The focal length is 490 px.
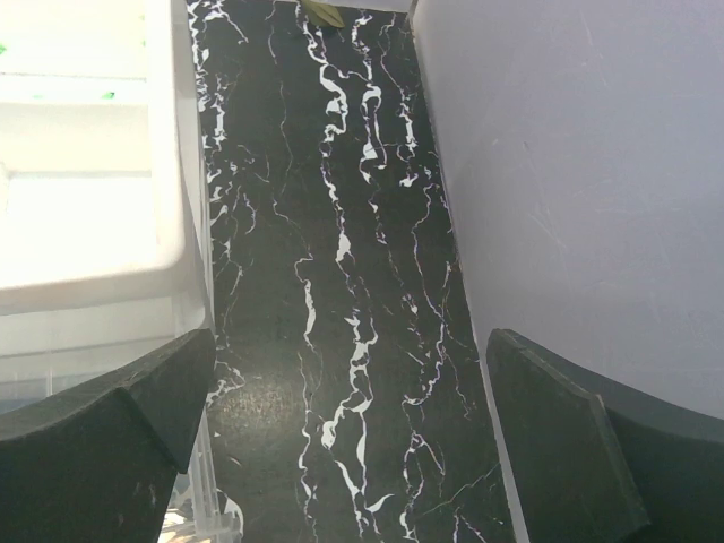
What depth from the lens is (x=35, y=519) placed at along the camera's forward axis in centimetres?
6.6

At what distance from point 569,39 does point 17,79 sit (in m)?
0.28

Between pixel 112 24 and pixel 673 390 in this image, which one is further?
pixel 673 390

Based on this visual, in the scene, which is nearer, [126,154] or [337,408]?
[126,154]

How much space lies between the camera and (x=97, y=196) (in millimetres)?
196

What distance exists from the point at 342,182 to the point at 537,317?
0.23m

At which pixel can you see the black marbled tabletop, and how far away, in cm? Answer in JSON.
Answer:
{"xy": [328, 227], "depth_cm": 45.0}

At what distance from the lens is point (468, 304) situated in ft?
1.49

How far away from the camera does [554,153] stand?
30.7 cm

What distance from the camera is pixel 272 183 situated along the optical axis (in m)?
0.45

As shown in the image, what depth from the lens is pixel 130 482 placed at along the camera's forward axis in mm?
94

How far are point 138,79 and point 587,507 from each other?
0.23m

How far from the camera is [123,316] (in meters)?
0.22

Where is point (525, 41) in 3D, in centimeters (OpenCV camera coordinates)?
(11.2, -15.8, 33.7)

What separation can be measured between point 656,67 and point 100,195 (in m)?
0.25

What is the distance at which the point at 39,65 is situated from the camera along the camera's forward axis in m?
0.21

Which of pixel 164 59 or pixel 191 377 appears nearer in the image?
pixel 191 377

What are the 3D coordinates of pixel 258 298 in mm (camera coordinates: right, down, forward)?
(-87, 22, 411)
